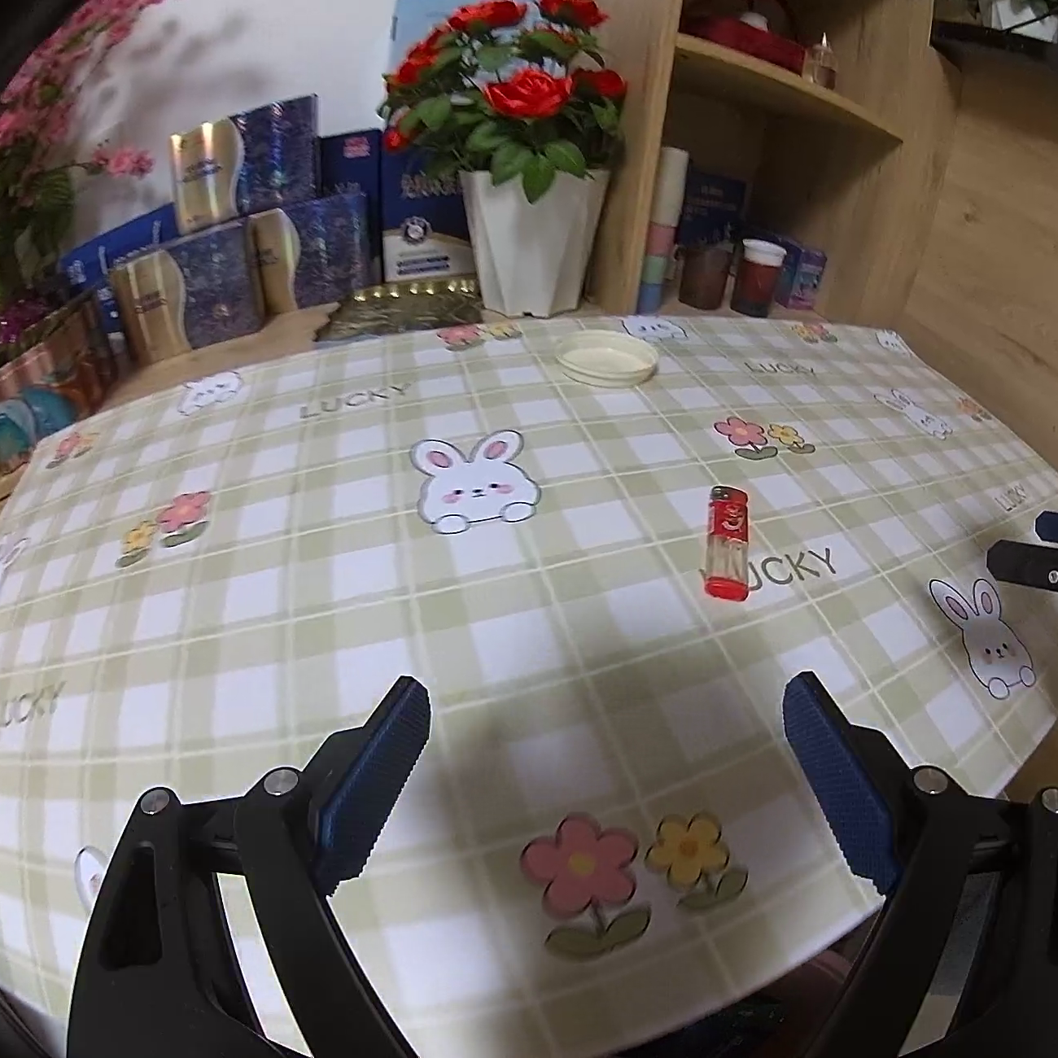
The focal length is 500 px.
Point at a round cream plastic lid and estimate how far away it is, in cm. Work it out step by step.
Position in the image: (595, 365)
Endpoints: (557, 356), (657, 362)
Apparent span = sqrt((657 - 557)^2 + (362 - 356)^2) = 100 px
True span ≈ 9.0 cm
Depth = focal length * true span / apparent span = 500 * 9.0 / 100 = 45.0 cm
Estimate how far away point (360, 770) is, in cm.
7.5
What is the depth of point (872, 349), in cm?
61.0
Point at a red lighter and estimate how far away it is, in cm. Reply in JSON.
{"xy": [730, 526], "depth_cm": 27.8}
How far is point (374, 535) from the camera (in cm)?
25.6
